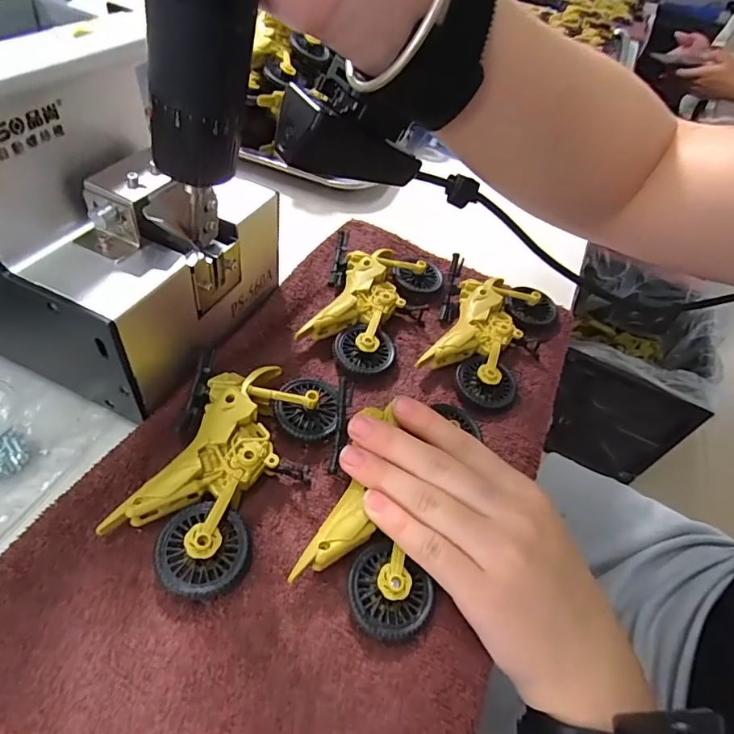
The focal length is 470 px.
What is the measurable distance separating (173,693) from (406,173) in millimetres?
248

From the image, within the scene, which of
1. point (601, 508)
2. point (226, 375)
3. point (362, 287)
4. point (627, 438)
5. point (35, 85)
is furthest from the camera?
point (627, 438)

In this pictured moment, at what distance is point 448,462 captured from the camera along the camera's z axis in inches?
8.42

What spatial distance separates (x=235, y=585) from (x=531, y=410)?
187mm

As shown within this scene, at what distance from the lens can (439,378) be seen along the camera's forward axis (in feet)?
0.949

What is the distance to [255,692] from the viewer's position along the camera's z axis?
0.172m

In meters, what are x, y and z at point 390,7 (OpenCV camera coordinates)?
(0.008, -0.121, 0.158)

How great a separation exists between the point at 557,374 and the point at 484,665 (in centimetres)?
17.9

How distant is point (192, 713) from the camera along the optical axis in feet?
0.546

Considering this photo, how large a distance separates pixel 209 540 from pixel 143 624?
1.49 inches

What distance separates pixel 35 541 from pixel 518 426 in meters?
0.240

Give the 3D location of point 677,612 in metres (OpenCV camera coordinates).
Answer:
(0.206, 0.163, 0.310)

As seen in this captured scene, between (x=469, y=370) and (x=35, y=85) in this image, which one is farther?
(x=469, y=370)

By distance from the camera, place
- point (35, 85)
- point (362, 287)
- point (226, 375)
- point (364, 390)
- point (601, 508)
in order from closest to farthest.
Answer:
point (35, 85) → point (226, 375) → point (364, 390) → point (362, 287) → point (601, 508)

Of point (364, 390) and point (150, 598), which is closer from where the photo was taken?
point (150, 598)

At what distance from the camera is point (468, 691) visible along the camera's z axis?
181 mm

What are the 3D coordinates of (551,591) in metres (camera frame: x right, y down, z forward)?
(0.076, 0.092, 0.192)

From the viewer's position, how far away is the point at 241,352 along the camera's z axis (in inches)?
10.49

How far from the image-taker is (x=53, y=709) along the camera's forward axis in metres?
0.161

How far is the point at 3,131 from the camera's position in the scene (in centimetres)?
17.1

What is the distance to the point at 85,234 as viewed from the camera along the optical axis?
0.211 meters

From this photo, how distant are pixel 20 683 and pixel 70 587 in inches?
1.28

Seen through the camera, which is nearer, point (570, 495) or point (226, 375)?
point (226, 375)
